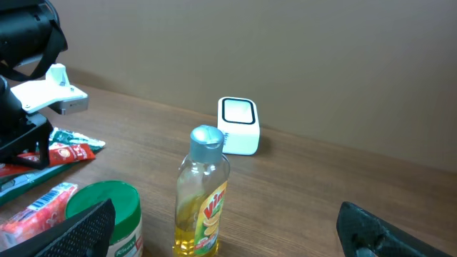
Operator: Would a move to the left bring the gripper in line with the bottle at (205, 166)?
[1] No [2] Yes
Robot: [2]
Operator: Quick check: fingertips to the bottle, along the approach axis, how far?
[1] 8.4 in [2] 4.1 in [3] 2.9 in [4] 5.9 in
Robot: [2]
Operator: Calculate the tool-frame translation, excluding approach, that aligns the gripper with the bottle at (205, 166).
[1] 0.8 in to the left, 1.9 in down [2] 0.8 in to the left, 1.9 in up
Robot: [1]
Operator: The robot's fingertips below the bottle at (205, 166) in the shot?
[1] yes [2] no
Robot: [1]
